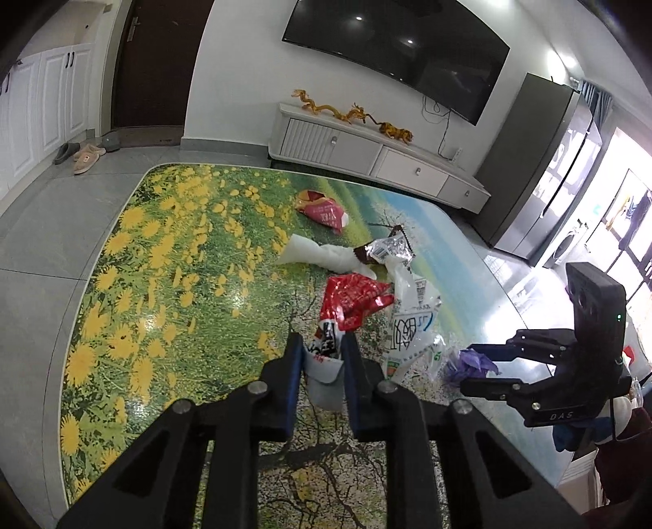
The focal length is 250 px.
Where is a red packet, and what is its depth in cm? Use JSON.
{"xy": [320, 208], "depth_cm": 29.6}
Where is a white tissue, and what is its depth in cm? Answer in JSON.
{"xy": [338, 259], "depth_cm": 23.8}
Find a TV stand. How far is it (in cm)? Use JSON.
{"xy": [320, 140], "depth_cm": 125.5}
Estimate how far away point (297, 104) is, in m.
1.298
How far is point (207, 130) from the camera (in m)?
1.306
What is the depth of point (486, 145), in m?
1.698
